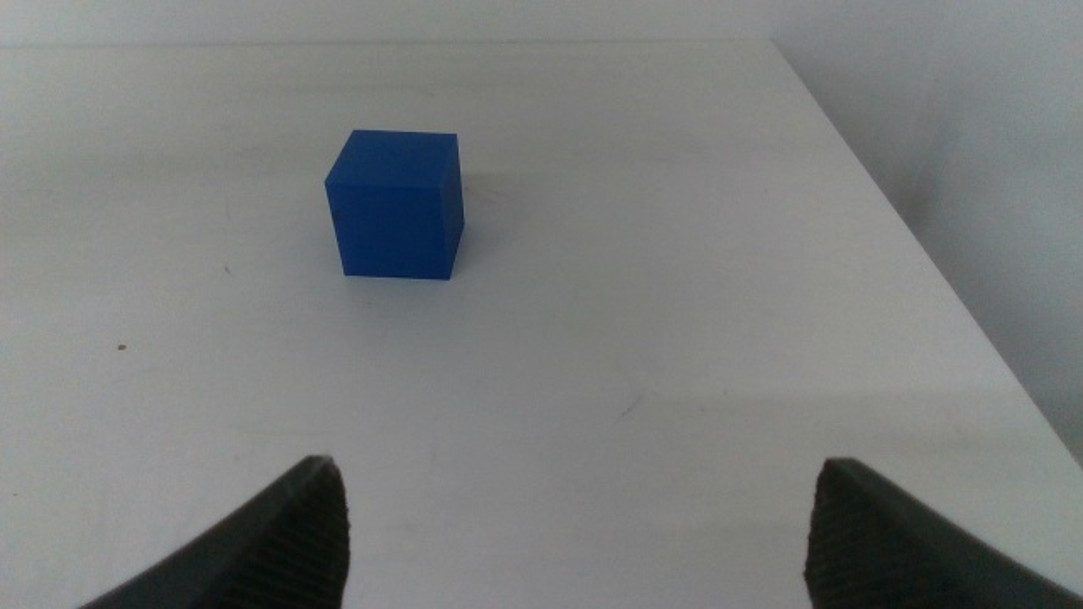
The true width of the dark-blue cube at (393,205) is 7 cm.
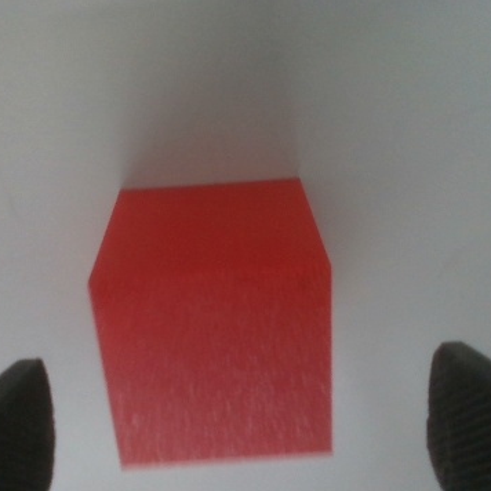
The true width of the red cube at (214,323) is 5 cm.
